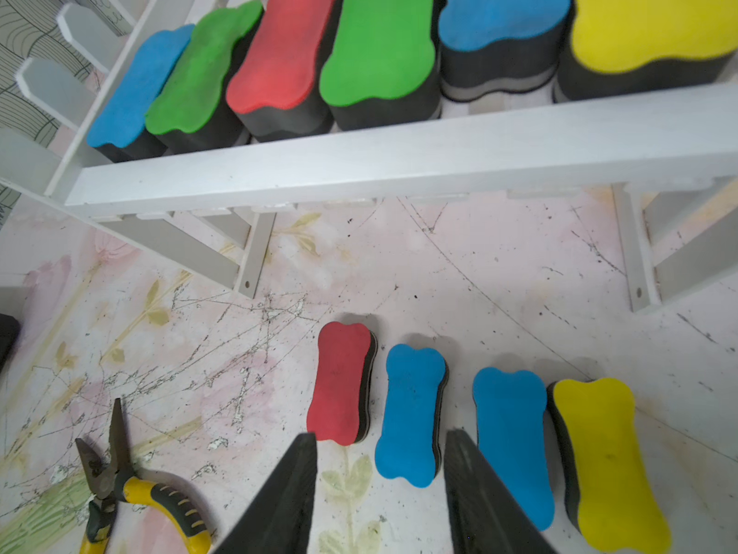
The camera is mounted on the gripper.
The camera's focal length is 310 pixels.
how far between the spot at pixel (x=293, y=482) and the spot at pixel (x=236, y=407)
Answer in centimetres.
about 19.6 centimetres
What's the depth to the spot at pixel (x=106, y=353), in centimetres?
about 30.4 centimetres
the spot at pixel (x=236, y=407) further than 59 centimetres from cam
nope
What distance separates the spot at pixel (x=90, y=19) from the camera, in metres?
about 0.155 metres
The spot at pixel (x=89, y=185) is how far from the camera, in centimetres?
about 14.4 centimetres
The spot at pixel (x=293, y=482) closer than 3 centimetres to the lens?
nope
